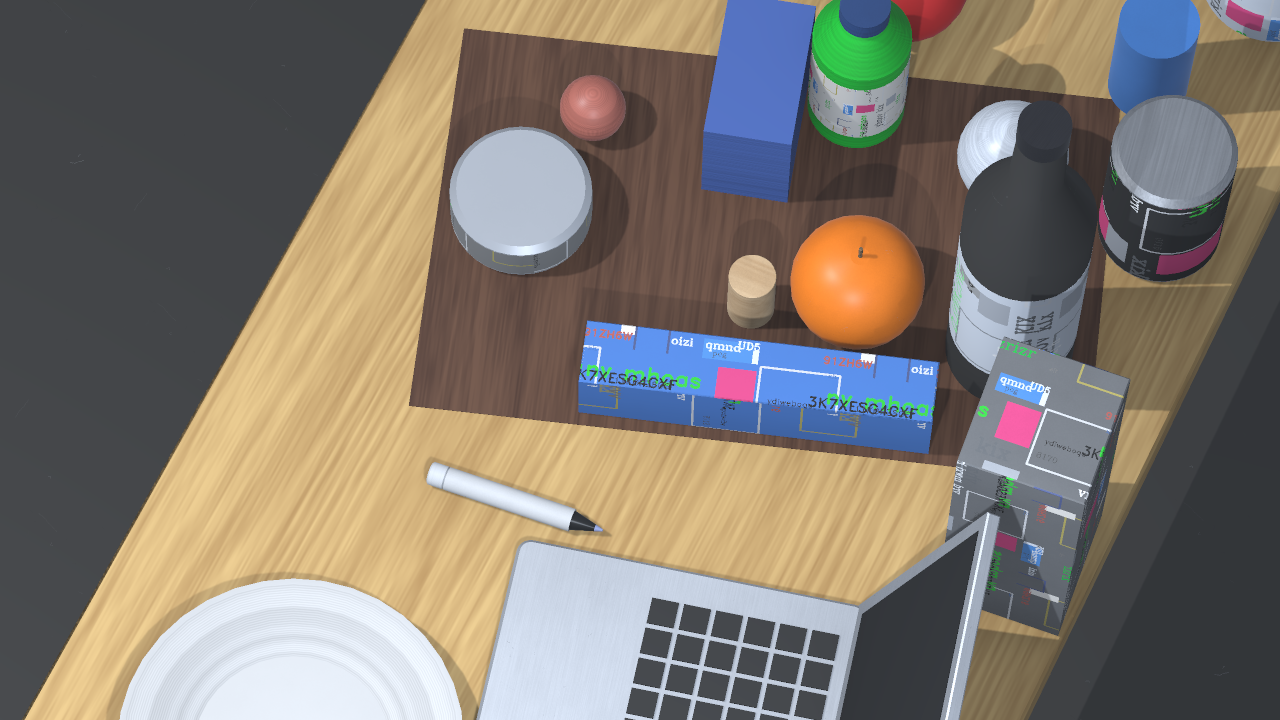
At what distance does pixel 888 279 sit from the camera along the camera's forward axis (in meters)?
3.423

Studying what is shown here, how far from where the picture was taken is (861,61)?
11.297 ft

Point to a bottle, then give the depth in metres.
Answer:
[1021,250], 3.284 metres

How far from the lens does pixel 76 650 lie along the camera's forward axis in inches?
133.84

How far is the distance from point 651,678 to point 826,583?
12.2 centimetres

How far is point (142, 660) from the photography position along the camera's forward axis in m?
3.377

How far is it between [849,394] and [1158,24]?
11.55 inches

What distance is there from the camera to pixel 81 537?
444.0 cm

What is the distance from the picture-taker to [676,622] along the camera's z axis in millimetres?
3397

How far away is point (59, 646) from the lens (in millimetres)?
4405

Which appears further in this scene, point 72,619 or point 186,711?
point 72,619

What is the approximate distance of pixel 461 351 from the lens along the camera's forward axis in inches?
136.92

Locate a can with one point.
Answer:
(1167, 188)

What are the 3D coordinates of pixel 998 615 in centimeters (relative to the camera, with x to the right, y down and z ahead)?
(20.9, 14.9, 341.2)

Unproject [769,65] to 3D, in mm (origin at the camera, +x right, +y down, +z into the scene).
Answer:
(77, -174, 3467)

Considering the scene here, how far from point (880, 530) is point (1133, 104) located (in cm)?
31.3

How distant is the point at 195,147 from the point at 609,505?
1.208 metres

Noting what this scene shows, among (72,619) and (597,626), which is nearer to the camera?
(597,626)
